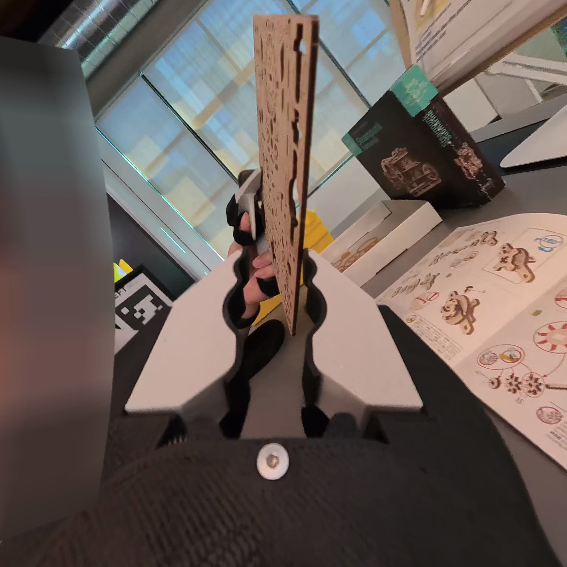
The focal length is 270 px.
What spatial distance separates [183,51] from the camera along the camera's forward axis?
2.619 metres

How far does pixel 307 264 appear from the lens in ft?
0.389

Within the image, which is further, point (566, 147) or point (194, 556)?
point (566, 147)

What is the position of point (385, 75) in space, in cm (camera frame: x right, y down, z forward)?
(105.3, -216.3, 275.9)

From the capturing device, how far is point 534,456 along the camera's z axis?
13.0cm

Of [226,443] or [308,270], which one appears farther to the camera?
[308,270]

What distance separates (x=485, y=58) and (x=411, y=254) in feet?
0.671

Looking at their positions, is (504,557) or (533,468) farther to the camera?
(533,468)

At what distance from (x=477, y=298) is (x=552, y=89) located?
141.26 inches

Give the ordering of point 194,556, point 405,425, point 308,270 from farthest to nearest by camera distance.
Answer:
point 308,270, point 405,425, point 194,556

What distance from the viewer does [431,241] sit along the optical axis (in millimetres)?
342

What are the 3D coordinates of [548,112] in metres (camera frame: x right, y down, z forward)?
(0.371, -0.240, 0.379)

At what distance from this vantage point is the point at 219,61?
104.77 inches

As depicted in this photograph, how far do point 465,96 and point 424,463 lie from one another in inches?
151.08

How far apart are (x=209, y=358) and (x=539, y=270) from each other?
9.02 inches

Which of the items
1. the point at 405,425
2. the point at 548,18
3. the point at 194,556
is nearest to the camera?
the point at 194,556

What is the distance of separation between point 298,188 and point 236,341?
81mm

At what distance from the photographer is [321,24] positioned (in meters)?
2.626

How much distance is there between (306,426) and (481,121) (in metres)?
3.785

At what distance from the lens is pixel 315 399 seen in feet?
0.247

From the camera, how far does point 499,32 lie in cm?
22.3

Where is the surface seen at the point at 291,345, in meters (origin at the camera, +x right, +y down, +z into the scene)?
(0.011, 0.092, 0.408)

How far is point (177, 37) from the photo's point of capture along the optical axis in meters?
2.586
